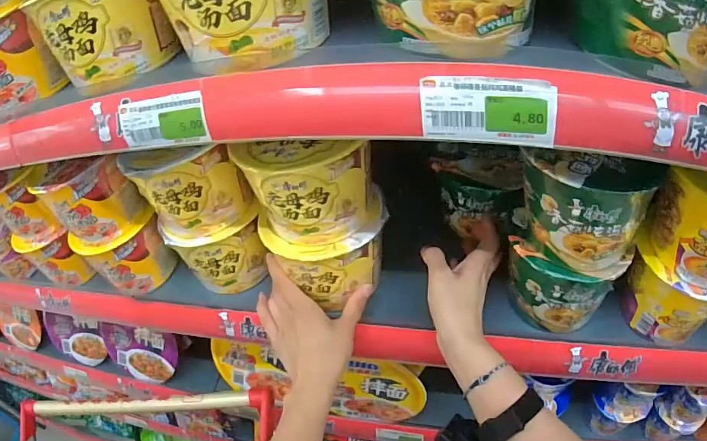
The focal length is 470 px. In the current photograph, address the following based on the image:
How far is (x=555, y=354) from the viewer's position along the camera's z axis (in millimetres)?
451

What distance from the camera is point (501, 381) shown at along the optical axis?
370mm

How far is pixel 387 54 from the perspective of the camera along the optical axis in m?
0.291

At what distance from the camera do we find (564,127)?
0.267 meters

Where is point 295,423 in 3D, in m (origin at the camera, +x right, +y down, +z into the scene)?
(-0.052, 0.184, 0.395)

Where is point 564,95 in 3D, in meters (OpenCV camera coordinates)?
(0.129, -0.079, 0.260)

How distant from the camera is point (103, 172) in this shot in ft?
1.495

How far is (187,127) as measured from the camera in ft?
1.066

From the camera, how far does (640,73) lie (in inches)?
9.54

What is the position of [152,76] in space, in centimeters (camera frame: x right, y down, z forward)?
(-16.0, -12.3, 34.7)

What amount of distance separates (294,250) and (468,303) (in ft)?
0.567

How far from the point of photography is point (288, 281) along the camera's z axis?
489 mm

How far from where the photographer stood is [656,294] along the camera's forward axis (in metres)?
0.386
